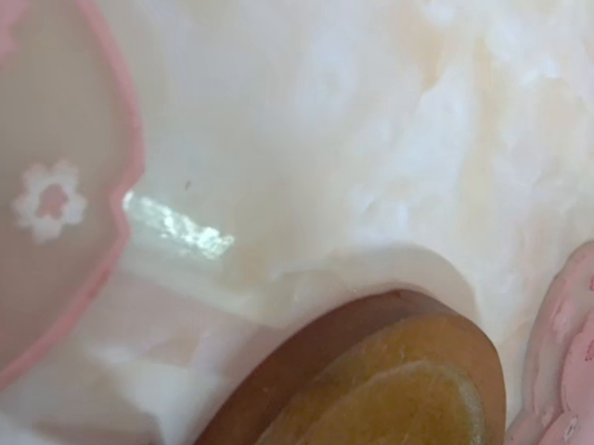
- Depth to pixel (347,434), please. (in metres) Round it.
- 0.11 m
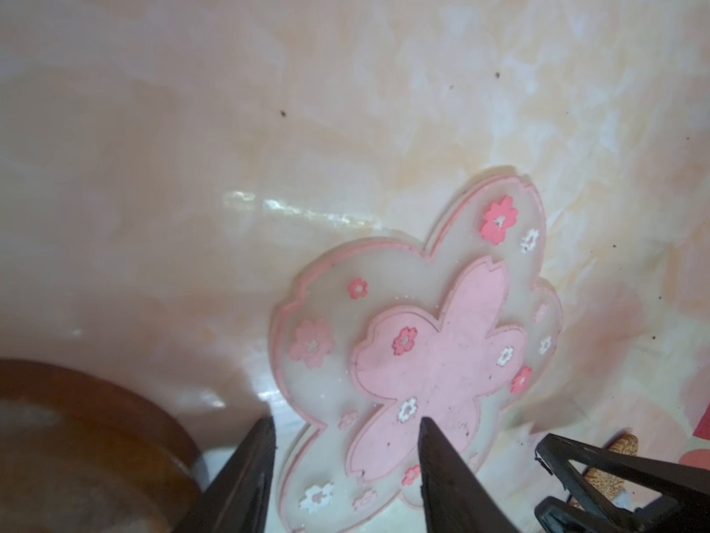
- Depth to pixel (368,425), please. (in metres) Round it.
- 0.11 m
